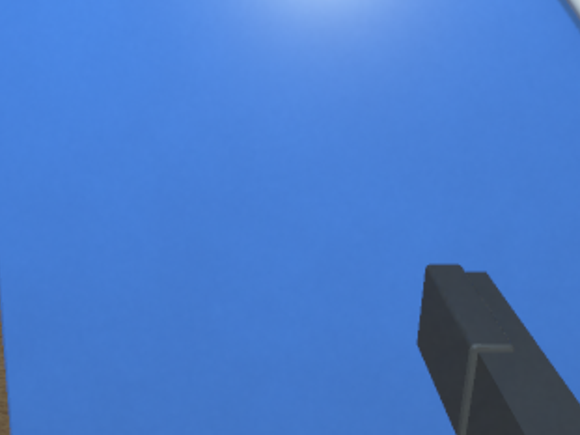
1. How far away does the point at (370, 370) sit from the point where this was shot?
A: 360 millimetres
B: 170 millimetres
A
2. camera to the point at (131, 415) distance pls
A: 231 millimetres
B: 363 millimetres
B
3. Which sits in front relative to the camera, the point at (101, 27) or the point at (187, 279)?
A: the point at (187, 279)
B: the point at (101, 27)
B
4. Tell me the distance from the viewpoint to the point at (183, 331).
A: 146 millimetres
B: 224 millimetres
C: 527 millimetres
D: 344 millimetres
D
